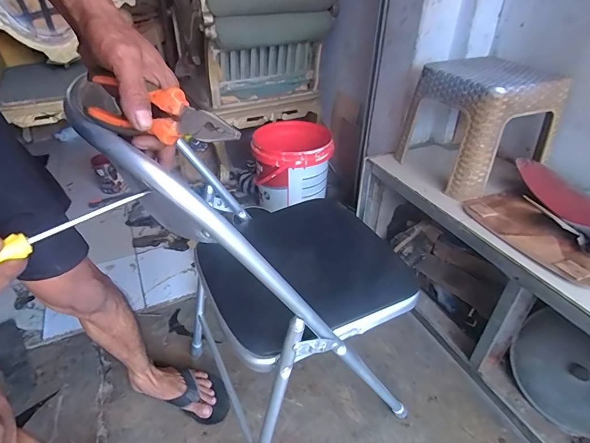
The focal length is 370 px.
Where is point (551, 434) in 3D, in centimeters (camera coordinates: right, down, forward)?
(59.4, 49.2, 86.4)

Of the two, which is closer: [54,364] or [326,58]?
[54,364]

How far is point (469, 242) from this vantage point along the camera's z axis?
3.016 feet

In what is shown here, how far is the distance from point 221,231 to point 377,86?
113.3cm

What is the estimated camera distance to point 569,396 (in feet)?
2.802

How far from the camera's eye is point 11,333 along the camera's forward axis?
1073mm

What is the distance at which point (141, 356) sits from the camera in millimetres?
823

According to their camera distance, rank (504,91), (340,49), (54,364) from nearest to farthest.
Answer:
(504,91) → (54,364) → (340,49)

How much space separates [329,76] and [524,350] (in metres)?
1.343

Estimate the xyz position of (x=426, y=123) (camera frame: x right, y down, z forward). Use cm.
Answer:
(46.3, -34.3, 130.3)

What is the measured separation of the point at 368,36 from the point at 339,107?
426mm

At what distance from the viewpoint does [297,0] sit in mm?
1434

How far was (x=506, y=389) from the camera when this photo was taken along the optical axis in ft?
3.107

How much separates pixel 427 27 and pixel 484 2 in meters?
0.190

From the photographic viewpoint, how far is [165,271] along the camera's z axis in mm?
1310

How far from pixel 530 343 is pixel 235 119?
52.36 inches

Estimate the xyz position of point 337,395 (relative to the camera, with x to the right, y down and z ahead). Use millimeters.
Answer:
(108, 449, 953)

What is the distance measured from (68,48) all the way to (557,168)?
1980 mm

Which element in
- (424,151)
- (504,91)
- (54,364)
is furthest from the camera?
(424,151)

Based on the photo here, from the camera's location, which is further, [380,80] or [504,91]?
[380,80]

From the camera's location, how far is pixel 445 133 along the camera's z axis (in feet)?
4.146

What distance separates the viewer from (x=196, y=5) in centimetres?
134.8

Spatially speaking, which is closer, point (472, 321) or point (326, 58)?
point (472, 321)
